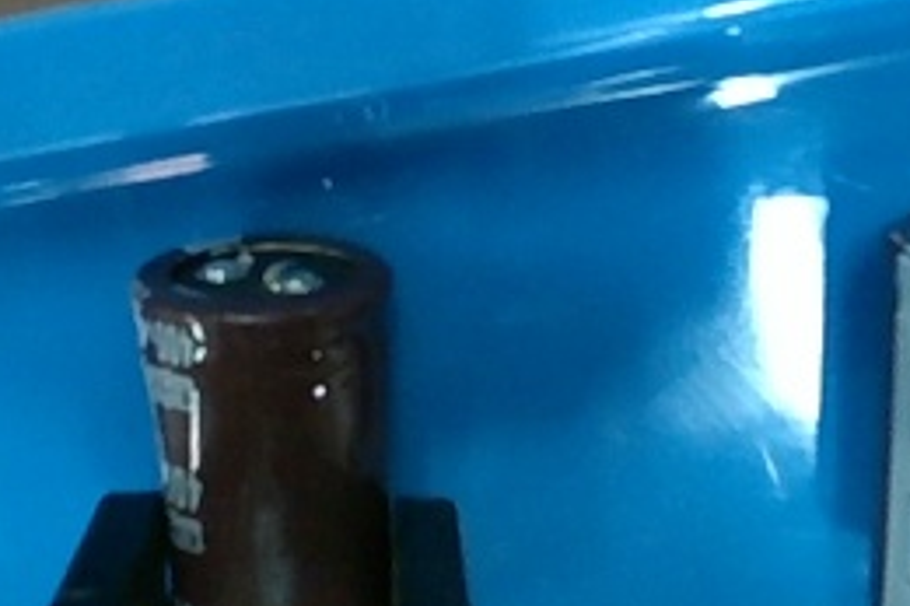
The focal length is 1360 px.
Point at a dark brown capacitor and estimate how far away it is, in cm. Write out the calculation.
Position in the image: (264, 327)
Edges: (168, 528), (385, 526)
Apparent span = √((385 - 168)² + (528 - 526)²) = 217 px
Actual span ≈ 2.4 cm
Depth = focal length × actual span / apparent span = 1360 × 2.4 / 217 = 15.0 cm
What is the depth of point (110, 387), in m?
0.17
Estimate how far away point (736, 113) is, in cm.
16.0
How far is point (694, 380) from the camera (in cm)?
16.7
